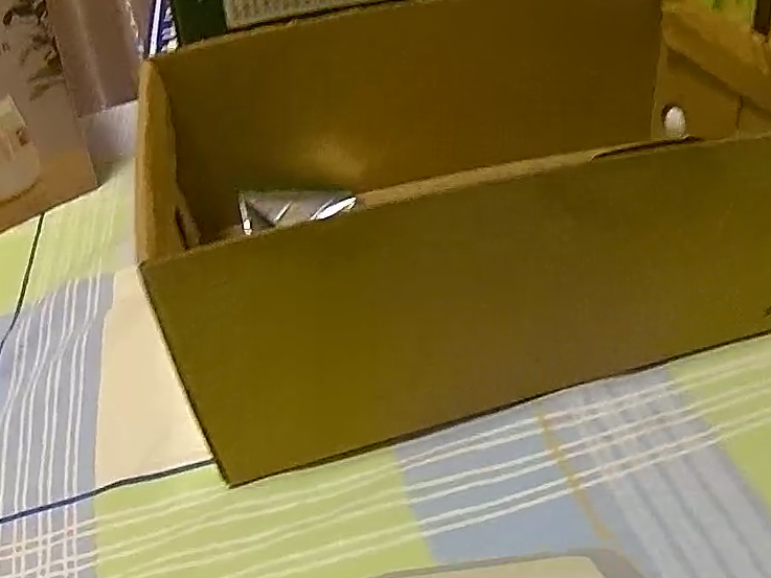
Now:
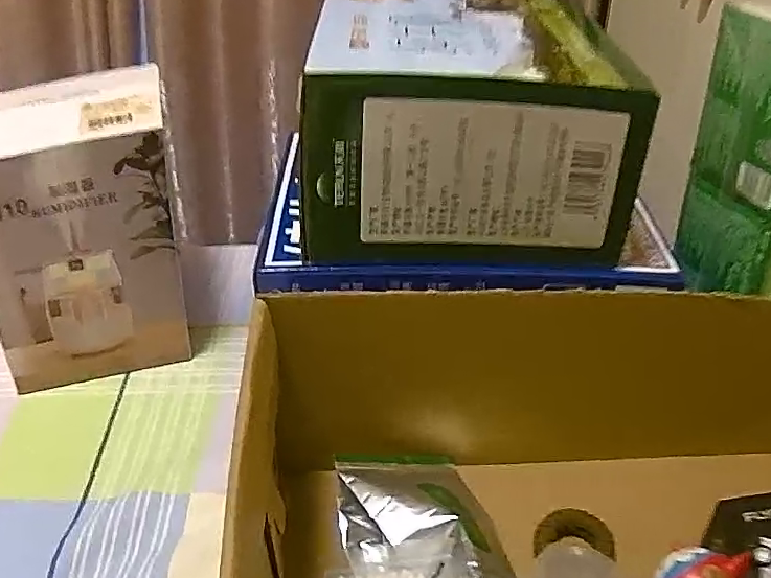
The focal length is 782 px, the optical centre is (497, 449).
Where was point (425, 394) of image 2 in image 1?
[306, 123]
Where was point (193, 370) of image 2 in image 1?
[101, 193]
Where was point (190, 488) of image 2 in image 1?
[113, 267]
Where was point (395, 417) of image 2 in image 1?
[285, 152]
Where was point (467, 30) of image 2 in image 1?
out of view
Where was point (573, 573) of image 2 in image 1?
hidden
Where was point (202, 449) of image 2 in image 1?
[119, 242]
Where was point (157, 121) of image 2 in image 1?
out of view
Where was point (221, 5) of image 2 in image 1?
out of view
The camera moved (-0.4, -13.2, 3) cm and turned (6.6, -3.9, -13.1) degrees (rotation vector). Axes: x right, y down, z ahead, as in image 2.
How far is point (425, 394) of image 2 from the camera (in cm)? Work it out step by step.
In image 1: (306, 123)
Lens distortion: too large to triangulate
Depth by eye ≈ 42.6 cm
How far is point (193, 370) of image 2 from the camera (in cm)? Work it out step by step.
In image 1: (101, 193)
Lens distortion: too large to triangulate
Depth by eye ≈ 51.3 cm
